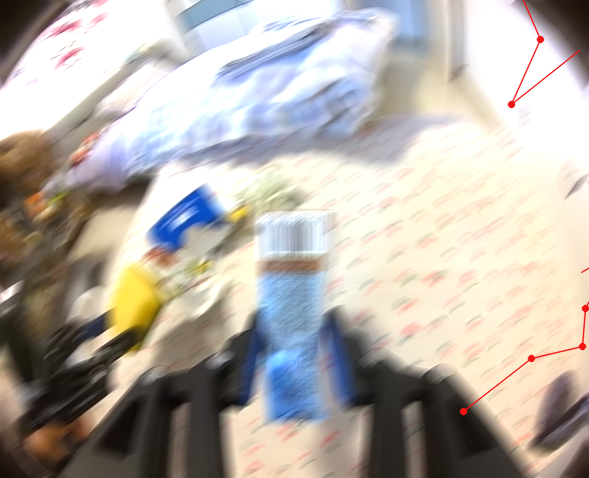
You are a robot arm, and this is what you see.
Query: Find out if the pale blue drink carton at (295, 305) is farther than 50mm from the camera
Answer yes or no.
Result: yes
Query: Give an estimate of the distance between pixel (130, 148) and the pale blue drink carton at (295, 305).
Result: 677mm
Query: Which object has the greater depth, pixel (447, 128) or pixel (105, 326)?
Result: pixel (447, 128)
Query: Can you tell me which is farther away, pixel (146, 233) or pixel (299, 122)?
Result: pixel (146, 233)
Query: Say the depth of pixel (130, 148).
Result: 458mm
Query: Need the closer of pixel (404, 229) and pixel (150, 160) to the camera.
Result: pixel (404, 229)
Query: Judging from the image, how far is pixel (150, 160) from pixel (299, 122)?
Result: 426mm
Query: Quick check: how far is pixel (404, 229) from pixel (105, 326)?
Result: 362mm
